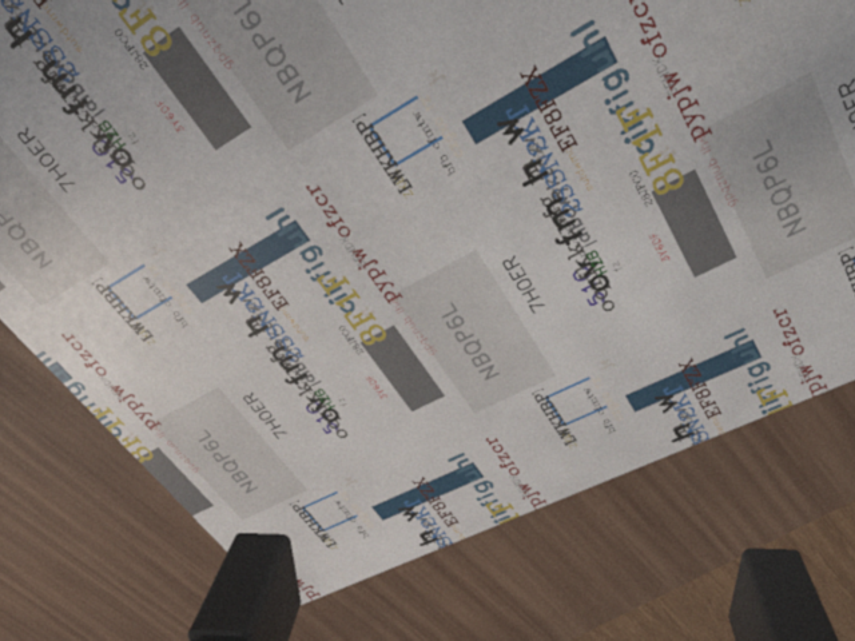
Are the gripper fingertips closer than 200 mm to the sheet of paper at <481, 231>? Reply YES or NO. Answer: YES
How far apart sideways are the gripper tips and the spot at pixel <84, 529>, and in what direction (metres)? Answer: Left: 0.155 m
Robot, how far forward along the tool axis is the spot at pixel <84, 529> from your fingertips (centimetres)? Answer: 9.9 cm
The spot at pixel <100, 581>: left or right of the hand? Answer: Left
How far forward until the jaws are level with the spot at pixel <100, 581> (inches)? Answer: 3.9 in
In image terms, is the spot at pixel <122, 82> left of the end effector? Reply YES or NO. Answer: YES
